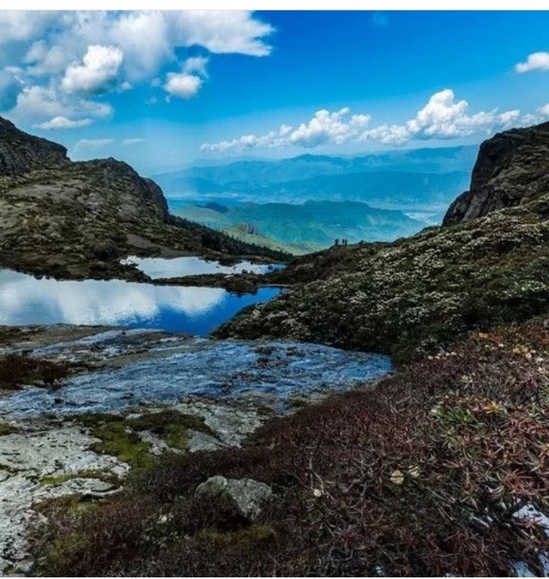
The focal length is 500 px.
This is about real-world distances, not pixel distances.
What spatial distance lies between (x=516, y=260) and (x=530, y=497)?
37.8m

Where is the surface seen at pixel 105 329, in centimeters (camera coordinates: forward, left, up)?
(5081, 1739, -414)

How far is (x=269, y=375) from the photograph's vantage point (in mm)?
29281

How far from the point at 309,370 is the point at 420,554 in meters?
24.9

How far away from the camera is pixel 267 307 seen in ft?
154

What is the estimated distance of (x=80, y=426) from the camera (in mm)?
19875

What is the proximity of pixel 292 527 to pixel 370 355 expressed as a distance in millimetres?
26375

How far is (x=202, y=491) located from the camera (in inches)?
416

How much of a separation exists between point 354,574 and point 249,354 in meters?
28.7

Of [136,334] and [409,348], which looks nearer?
[409,348]

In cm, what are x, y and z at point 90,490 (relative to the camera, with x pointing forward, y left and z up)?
(1320, 491, -535)

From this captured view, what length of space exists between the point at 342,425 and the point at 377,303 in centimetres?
2853

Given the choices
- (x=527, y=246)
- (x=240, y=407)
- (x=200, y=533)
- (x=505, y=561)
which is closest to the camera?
(x=505, y=561)

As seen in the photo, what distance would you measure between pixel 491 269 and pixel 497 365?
31.2 meters

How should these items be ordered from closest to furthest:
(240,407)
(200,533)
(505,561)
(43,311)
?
(505,561), (200,533), (240,407), (43,311)

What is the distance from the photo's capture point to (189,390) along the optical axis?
26.6 meters

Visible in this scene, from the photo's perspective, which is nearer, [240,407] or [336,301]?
[240,407]

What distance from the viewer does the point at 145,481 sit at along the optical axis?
41.8 feet

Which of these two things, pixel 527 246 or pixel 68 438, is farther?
pixel 527 246

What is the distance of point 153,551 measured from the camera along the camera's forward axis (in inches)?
344

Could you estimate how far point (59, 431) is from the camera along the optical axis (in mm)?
19156

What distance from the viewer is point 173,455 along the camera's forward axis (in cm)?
1587

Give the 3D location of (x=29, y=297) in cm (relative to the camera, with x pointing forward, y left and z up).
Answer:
(7906, 3911, -123)
